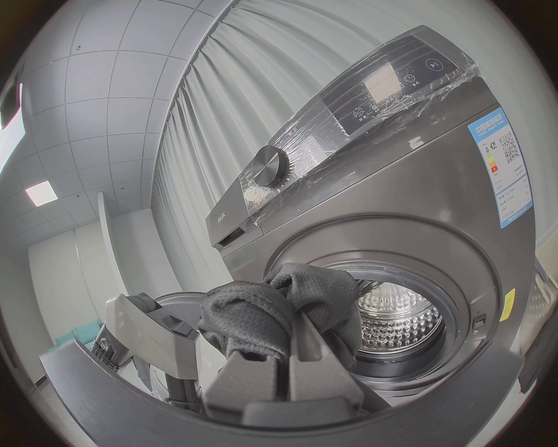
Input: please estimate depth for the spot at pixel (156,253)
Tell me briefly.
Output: Roughly 318.7 centimeters from the viewpoint.
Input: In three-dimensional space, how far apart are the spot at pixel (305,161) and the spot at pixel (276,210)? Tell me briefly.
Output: That's roughly 8.9 centimeters.
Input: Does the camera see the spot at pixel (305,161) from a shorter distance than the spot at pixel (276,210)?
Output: yes
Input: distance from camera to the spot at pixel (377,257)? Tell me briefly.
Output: Estimated at 17.1 centimeters.
